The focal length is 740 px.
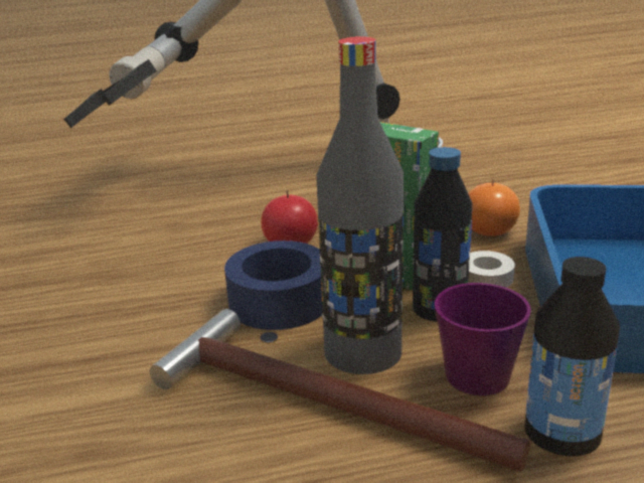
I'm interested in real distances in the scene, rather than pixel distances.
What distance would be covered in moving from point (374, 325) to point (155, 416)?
0.212 m

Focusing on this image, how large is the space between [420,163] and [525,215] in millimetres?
294

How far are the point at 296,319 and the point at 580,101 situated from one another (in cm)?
93.5

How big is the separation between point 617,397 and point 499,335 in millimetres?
127

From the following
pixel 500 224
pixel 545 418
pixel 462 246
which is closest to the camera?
pixel 545 418

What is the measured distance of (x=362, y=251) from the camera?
64.0 centimetres

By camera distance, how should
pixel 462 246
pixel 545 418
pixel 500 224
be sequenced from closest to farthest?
pixel 545 418 < pixel 462 246 < pixel 500 224

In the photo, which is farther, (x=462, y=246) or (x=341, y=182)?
(x=462, y=246)

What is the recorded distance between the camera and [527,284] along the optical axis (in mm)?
837

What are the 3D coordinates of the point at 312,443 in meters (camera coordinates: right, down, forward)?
(-0.008, 0.167, 0.616)

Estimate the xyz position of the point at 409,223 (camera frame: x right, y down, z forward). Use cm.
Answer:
(9.3, -1.9, 79.9)

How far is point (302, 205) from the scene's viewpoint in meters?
0.908

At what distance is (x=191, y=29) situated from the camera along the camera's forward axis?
109.8cm

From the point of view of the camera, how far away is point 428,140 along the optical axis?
76.5cm

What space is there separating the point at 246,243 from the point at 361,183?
37.1 cm

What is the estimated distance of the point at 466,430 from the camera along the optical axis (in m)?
0.589

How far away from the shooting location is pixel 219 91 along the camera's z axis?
65.38 inches

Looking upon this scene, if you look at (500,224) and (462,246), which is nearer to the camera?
(462,246)

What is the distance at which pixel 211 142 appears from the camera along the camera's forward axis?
133.6 cm

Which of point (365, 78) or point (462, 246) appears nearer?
point (365, 78)

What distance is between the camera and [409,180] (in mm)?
778

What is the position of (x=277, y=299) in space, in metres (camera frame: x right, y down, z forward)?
(-0.046, 0.059, 0.755)

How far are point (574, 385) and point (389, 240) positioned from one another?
187 millimetres
